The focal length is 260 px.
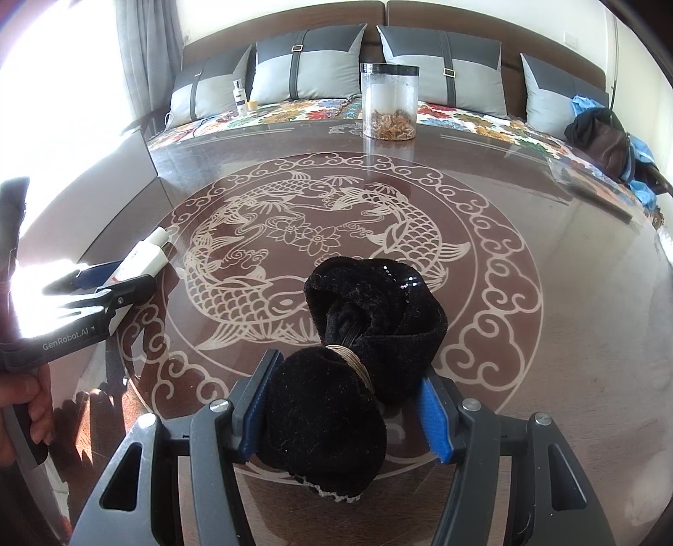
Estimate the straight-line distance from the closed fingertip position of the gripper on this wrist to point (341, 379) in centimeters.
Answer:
4.3

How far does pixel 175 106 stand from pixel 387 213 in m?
1.661

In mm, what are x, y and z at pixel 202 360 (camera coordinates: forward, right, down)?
(132, -81, 42)

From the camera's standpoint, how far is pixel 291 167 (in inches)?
11.02

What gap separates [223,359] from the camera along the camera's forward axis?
0.435ft

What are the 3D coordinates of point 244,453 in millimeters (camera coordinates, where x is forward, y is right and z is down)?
(62, -29, 49)

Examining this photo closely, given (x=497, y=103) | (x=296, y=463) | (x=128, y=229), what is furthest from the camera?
(x=497, y=103)

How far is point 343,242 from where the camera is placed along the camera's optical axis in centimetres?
18.6

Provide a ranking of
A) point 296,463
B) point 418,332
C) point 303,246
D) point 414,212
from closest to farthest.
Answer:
point 296,463 → point 418,332 → point 303,246 → point 414,212

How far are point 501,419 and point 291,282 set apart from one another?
5.50 inches

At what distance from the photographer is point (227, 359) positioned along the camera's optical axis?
0.436 ft

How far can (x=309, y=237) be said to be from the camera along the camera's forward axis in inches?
7.57

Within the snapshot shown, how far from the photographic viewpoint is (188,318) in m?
0.151

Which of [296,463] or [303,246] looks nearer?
[296,463]

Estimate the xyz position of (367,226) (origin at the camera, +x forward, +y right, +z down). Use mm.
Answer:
(197, 21, -48)

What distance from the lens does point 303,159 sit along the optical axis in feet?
0.964

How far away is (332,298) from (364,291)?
0.053 feet

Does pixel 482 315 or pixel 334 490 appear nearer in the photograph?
pixel 334 490

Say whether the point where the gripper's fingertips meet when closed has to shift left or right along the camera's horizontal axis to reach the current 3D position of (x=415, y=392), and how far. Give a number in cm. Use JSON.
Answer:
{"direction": "right", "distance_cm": 3.0}

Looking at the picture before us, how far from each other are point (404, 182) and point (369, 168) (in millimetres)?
47

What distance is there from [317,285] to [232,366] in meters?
0.067

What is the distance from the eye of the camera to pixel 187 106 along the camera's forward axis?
3.281 feet

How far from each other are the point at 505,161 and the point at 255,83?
1238 millimetres

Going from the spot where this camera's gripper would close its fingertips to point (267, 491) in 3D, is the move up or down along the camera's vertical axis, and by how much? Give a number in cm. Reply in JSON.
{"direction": "down", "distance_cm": 5.6}

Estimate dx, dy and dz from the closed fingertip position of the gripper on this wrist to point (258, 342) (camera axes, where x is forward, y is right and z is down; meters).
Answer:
(0.010, -0.047, -0.006)

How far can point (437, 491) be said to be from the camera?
8.3 cm
